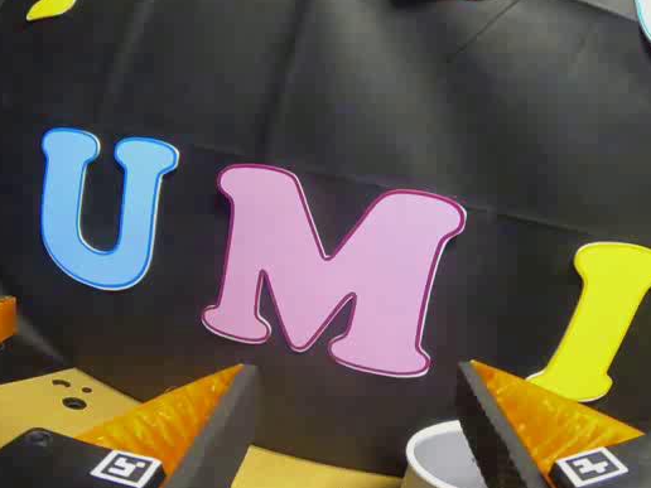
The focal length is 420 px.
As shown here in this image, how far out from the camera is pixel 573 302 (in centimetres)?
44.3

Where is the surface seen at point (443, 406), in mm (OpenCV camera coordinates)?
(156, 261, 504)

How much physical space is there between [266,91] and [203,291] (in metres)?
0.318

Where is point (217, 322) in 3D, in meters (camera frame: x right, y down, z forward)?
(-0.151, 0.127, 0.546)

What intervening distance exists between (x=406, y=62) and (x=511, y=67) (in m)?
0.132

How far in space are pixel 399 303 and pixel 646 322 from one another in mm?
361

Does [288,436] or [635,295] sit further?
[288,436]

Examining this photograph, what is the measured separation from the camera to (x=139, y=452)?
3.30 inches

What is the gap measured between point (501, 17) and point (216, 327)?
2.006 feet

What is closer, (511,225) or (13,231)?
(511,225)

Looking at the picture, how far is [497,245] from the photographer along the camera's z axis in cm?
45.0

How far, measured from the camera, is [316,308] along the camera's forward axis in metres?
0.505

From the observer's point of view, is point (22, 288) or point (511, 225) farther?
point (22, 288)

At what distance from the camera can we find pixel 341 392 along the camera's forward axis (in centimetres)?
53.2

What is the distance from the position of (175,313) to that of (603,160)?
63.2 cm

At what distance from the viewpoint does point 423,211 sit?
1.497ft

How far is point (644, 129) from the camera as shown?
388 mm

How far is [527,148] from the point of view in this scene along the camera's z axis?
0.422 m

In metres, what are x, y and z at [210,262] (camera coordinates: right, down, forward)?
(-0.157, 0.032, 0.534)

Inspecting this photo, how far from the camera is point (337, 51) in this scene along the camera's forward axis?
1.460 feet

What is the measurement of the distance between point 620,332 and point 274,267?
1.560 feet
